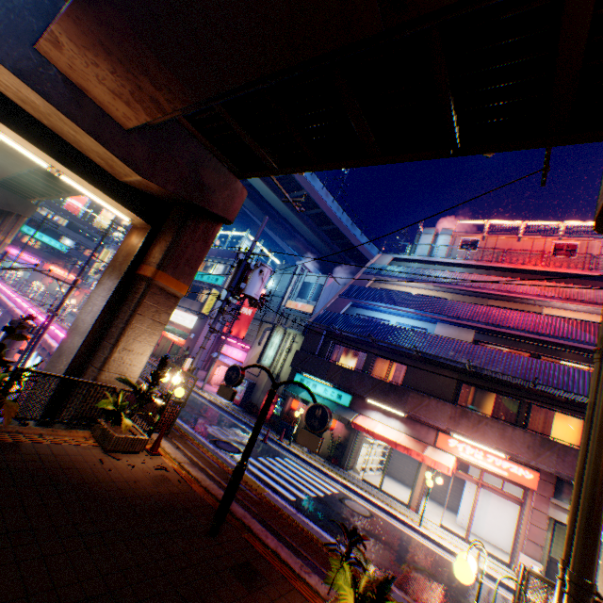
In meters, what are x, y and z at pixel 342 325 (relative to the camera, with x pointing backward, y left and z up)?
(-19.86, -2.70, -1.58)

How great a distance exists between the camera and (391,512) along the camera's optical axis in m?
13.3

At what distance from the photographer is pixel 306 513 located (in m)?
9.92

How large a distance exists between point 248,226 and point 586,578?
5827cm

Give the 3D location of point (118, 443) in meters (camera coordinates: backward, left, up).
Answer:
(-7.66, 4.66, -3.60)

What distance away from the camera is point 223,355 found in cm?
2827

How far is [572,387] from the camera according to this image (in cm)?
1284

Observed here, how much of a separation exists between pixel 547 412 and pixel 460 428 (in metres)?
4.12

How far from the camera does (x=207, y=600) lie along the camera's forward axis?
14.8 feet

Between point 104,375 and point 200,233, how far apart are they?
5.46m

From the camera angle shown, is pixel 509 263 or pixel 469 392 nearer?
pixel 469 392

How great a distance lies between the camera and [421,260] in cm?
2541

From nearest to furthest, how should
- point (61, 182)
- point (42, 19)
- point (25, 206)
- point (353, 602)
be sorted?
point (353, 602) < point (42, 19) < point (61, 182) < point (25, 206)

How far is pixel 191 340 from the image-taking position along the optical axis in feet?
92.3

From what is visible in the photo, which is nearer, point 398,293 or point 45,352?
point 45,352

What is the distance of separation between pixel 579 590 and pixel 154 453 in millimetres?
8860

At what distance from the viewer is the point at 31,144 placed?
7.63 meters

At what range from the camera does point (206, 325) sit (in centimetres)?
2812

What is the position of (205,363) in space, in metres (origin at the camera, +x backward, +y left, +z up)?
(-28.78, 9.13, -5.89)

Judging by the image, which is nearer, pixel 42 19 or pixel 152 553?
pixel 152 553

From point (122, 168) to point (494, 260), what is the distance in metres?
24.8

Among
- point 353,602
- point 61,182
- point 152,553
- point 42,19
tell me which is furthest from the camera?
point 61,182

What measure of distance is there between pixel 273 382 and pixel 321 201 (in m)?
35.5
